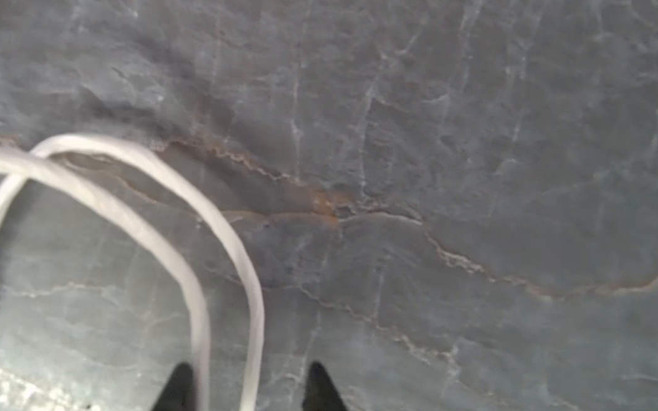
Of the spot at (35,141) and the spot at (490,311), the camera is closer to the spot at (35,141).
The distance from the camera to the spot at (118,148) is 10 cm.
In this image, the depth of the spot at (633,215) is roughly 14 cm.
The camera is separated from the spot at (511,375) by 14 cm.
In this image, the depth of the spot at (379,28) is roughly 11 cm.
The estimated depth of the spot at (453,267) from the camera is 13 cm.
